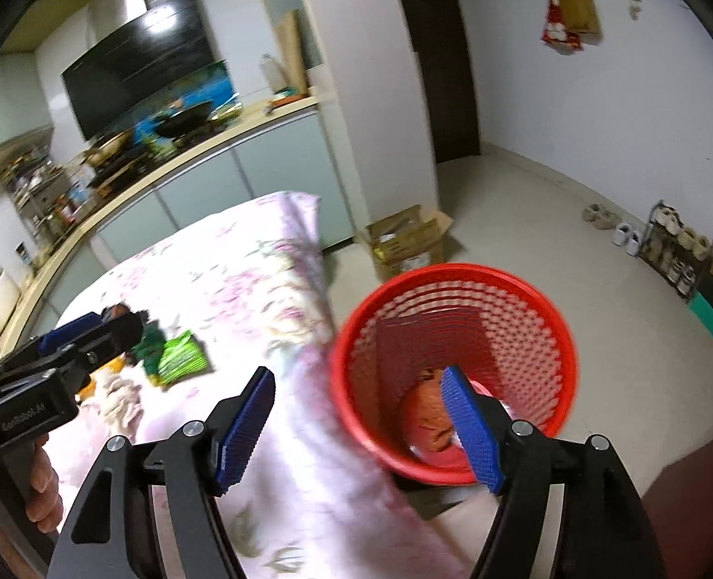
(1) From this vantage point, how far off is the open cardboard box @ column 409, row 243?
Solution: 105.6 centimetres
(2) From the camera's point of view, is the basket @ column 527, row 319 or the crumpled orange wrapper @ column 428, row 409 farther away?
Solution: the crumpled orange wrapper
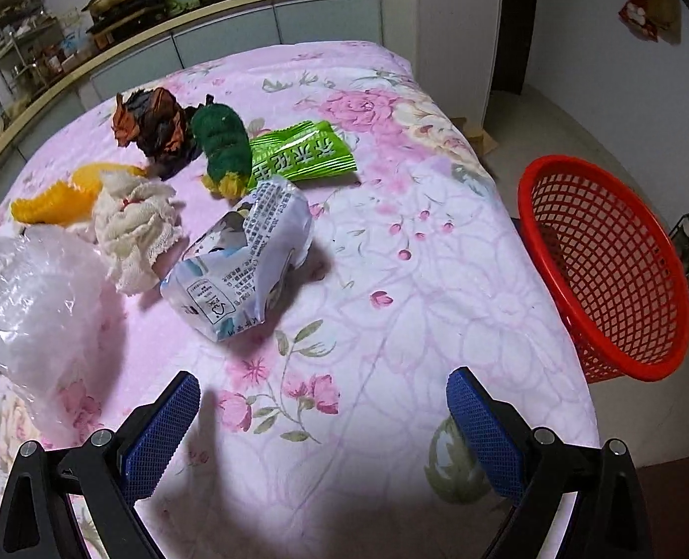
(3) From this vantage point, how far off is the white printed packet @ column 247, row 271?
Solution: 10.6 centimetres
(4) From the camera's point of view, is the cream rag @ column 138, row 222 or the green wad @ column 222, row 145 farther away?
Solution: the green wad
